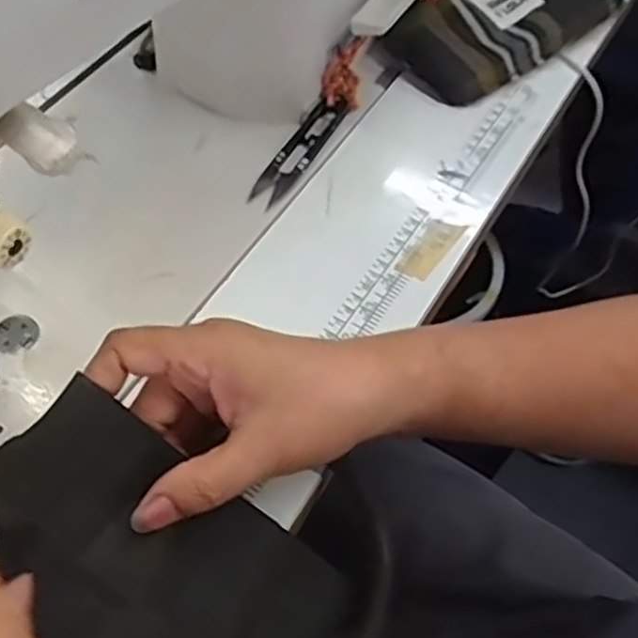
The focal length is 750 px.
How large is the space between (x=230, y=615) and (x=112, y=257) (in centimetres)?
20.9

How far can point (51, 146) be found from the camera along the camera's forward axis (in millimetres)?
285

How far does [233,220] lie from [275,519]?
0.187 m

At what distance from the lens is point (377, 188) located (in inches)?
18.60

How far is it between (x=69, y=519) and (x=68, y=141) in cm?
15.1

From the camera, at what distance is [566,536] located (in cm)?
57.2

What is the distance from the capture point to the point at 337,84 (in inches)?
19.97

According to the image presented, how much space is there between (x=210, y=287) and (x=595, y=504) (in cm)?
36.4

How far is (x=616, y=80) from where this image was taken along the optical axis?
46.55 inches

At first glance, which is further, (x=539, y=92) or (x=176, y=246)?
(x=539, y=92)

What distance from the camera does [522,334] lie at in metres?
0.365

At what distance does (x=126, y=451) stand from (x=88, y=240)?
0.536ft

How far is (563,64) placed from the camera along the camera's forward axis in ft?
1.840

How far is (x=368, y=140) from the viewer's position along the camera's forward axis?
493 mm

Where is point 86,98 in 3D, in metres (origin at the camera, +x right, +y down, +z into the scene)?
(-0.157, -0.149, 0.502)

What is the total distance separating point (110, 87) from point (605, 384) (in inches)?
14.59

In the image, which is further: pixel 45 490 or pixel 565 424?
pixel 565 424

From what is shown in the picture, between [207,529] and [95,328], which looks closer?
[207,529]

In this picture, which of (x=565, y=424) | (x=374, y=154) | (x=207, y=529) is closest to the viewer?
(x=207, y=529)

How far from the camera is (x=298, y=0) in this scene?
448mm

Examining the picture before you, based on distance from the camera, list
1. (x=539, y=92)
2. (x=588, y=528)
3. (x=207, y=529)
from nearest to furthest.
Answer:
1. (x=207, y=529)
2. (x=539, y=92)
3. (x=588, y=528)

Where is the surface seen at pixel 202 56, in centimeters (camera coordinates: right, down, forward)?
(-7.7, -17.2, 49.3)

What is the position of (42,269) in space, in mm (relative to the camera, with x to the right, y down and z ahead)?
(-157, -28, 419)
